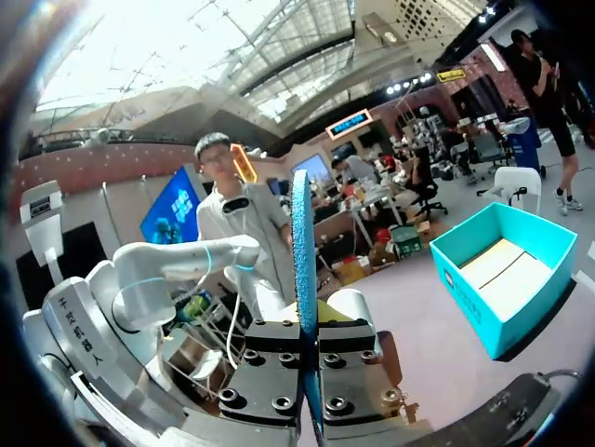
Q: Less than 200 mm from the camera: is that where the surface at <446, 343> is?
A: no
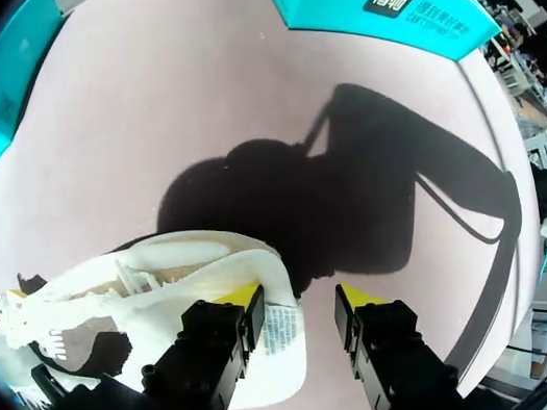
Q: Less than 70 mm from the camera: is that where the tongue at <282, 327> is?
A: no
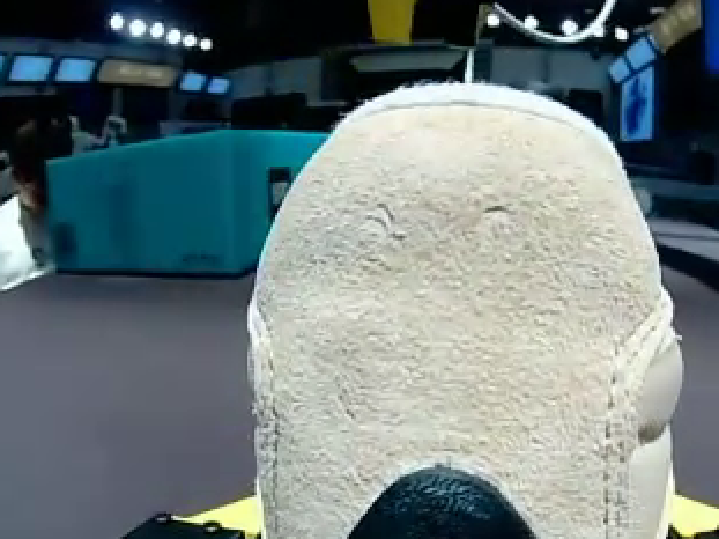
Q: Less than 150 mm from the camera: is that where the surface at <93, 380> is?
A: no
